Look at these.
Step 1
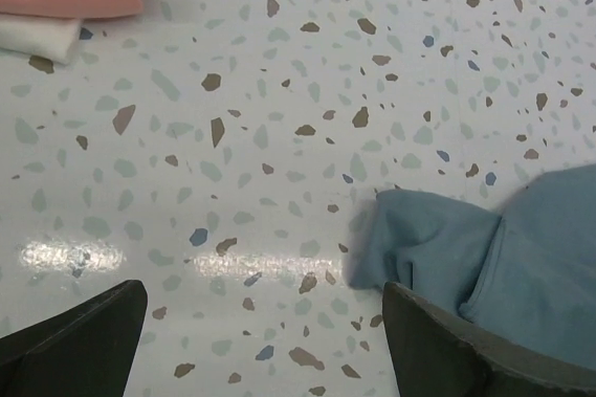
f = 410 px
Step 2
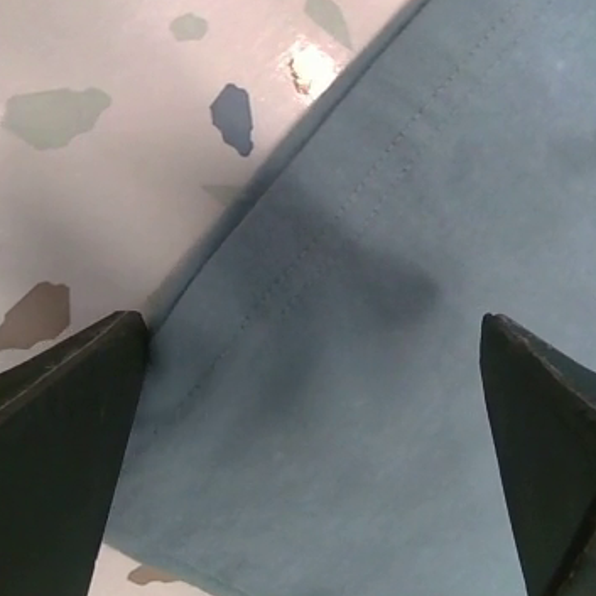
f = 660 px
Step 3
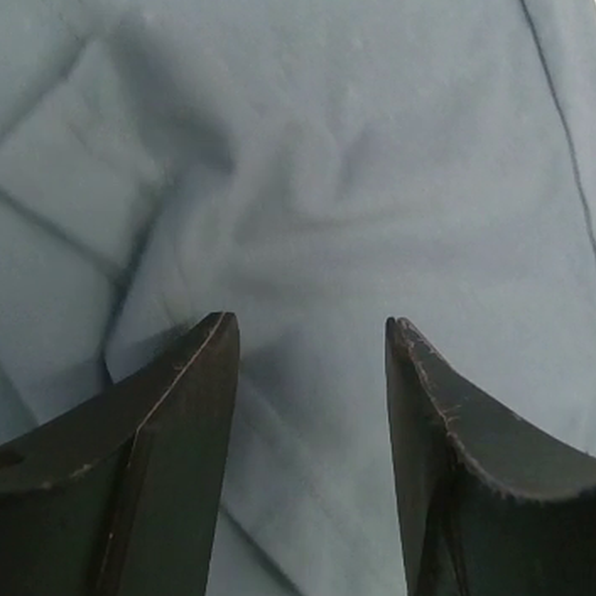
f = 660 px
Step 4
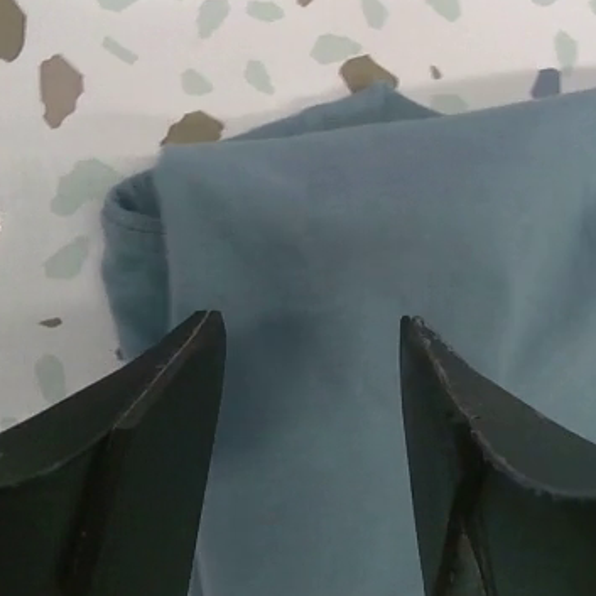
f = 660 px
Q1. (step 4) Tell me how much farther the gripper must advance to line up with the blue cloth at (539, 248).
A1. 5.2 cm forward.

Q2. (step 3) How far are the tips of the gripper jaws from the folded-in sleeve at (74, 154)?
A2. It measures 6.6 cm.

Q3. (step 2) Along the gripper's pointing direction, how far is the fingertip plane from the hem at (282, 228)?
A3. Estimated 2.1 cm.

